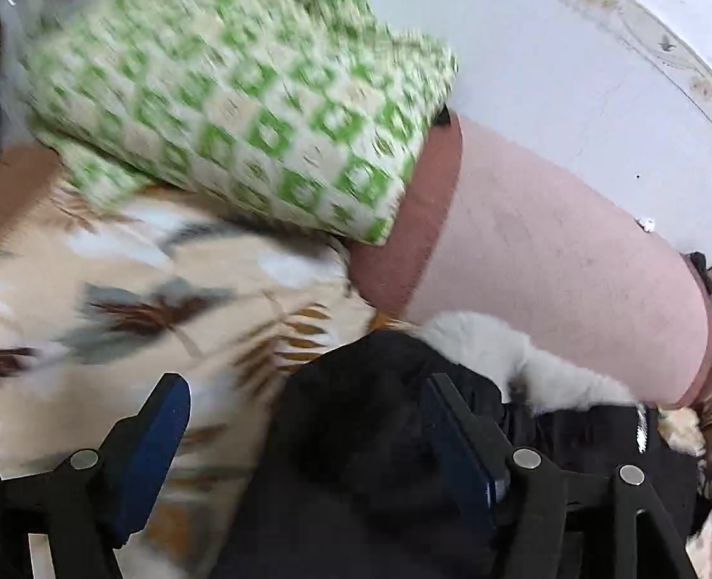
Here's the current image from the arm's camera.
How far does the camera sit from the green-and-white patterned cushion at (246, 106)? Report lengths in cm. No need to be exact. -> 33
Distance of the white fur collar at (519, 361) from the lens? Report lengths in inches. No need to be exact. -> 15
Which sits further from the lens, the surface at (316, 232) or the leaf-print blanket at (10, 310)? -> surface at (316, 232)
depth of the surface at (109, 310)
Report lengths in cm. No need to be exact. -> 32
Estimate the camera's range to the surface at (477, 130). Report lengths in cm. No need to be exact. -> 60
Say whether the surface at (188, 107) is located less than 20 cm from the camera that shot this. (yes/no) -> No
